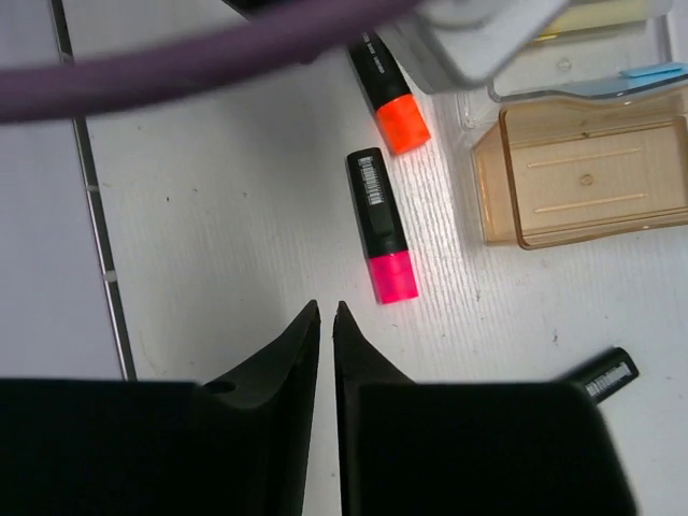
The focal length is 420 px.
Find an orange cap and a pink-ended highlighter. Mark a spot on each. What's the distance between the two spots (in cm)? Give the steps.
Orange cap: at (402, 124), depth ≈ 27.8 cm
Pink-ended highlighter: at (383, 237), depth ≈ 27.9 cm
Gap in the image plane ≈ 7.6 cm
Depth gap = 27.9 − 27.8 = 0.1 cm
Distance = √(gap in the image plane² + depth gap²) = √(7.6² + 0.1²) = 7.6 cm
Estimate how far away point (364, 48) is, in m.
0.280
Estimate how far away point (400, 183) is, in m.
0.293
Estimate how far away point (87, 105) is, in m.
0.052
